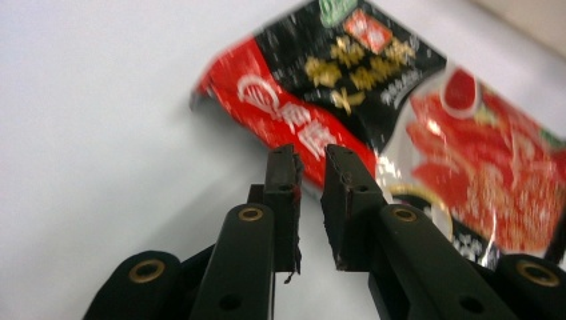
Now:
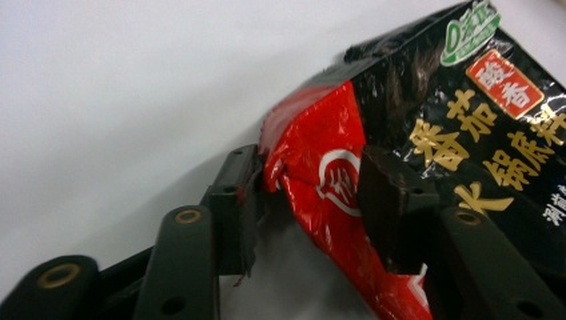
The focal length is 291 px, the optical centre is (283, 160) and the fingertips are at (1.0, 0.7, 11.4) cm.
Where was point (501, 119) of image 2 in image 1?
[367, 54]
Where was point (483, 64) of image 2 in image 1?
[353, 20]
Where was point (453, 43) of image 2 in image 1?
[327, 9]
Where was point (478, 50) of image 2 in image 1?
[349, 12]
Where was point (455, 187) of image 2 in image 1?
[333, 94]
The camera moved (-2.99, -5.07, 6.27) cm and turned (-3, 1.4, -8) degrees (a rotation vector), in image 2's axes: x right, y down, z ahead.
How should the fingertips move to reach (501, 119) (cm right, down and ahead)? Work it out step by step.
In image 1: (367, 54)
Lens distortion: small
With the camera's turn undone = (367, 54) rotated by (3, -1.4, 8) degrees = (376, 50)
Shift in x = 376 - 501 = -125 px
Pixels from centre = 376 - 283 = 93 px
Depth = (focal length · move right - pixels from centre · move ahead) / shift = (291 · (-2.99) - 93 · 6.27) / (-125) = (-870.09 - 583.11) / (-125) = -1453.2 / (-125) = 11.6 cm
Right of the camera = (x - centre x) · depth / focal length = (501 - 283) · 11.6 / 291 = 8.7 cm
Down from the camera = (y - centre y) · depth / focal length = (119 - 160) · 11.6 / 291 = -1.6 cm
Offset = (right, down, depth) - fingertips = (8.7, -1.6, 11.6) - (1.0, 0.7, 11.4) = (7.7, -2.3, 0.2) cm
If I closed now, would that point be between the fingertips? no
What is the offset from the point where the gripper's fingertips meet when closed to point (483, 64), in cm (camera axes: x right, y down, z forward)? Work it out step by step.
In image 1: (353, 20)
Lens distortion: small
With the camera's turn undone = (353, 20) rotated by (3, -1.4, 8) degrees = (367, 13)
Shift in x = 367 - 483 = -116 px
Pixels from centre = 367 - 283 = 84 px
Depth = (focal length · move right - pixels from centre · move ahead) / shift = (291 · (-2.99) - 84 · 6.27) / (-116) = (-870.09 - 526.68) / (-116) = -1396.77 / (-116) = 12.0 cm
Right of the camera ≈ 8.4 cm
Down from the camera ≈ -4.0 cm
Offset = (right, down, depth) - fingertips = (8.4, -4.0, 12.0) - (1.0, 0.7, 11.4) = (7.4, -4.7, 0.6) cm
If I closed now, would that point be between the fingertips? no
